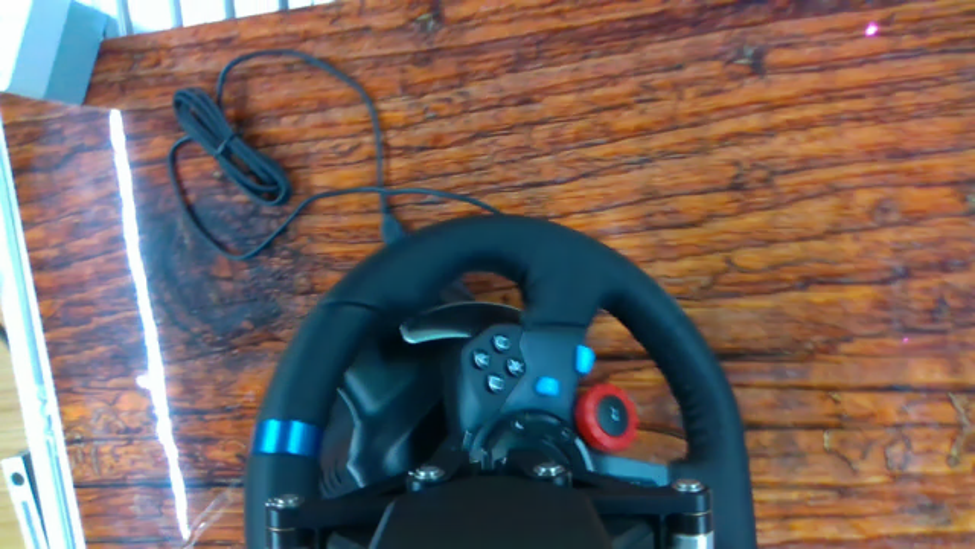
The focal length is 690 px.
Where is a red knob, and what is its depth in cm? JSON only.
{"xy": [607, 420], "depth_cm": 36.3}
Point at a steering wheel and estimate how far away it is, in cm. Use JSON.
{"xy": [576, 279], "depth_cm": 37.4}
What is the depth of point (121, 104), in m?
0.51
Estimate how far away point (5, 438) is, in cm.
59.7
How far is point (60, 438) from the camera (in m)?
0.56
